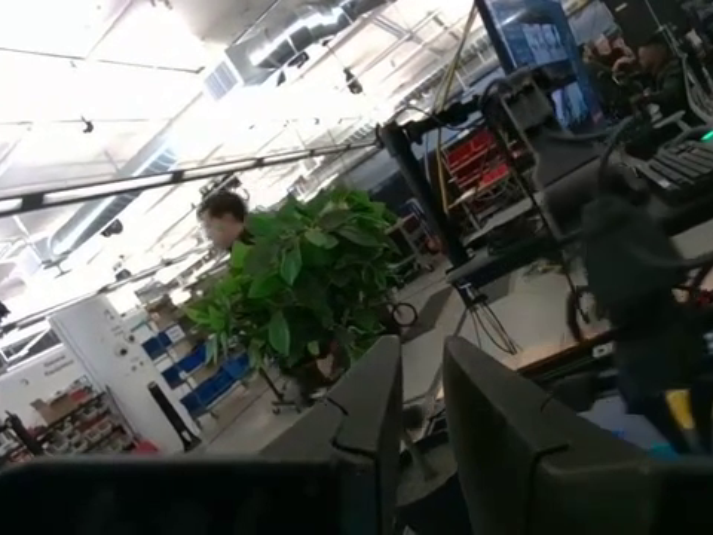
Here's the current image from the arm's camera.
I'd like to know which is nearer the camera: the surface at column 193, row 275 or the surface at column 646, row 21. The surface at column 646, row 21
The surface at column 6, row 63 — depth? Around 3.28 m
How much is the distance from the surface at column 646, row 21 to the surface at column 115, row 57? Around 3.94 m
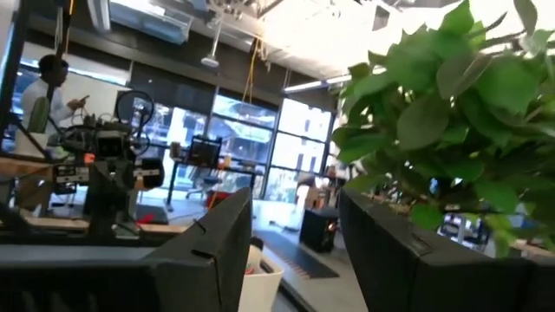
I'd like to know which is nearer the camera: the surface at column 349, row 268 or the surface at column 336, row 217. The surface at column 349, row 268
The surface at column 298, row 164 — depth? Around 5.38 m
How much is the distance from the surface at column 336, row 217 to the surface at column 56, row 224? Around 3.40 m
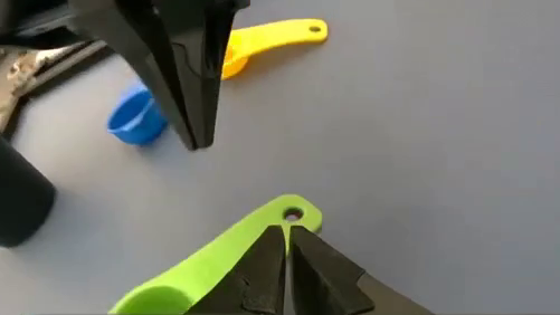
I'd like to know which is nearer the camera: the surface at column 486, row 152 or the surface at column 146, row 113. The surface at column 486, row 152
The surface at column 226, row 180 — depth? Around 0.29 m
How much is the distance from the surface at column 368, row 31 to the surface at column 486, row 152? Around 0.16 m
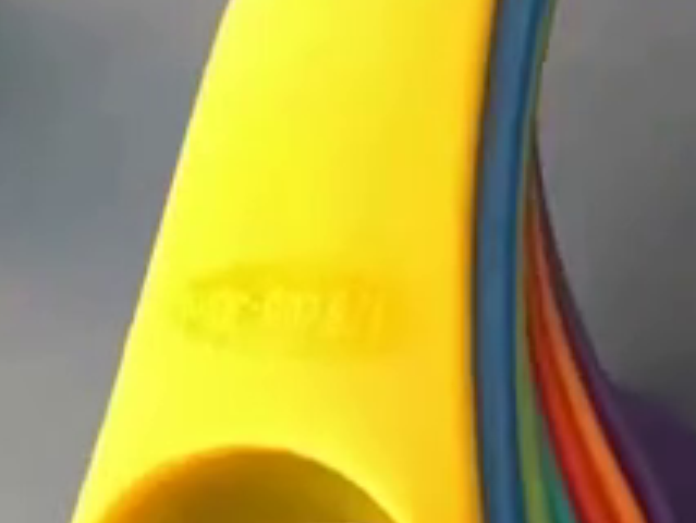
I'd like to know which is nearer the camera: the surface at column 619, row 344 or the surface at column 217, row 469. The surface at column 217, row 469
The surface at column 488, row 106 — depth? Around 0.10 m
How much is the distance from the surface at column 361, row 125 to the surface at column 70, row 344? Around 0.17 m
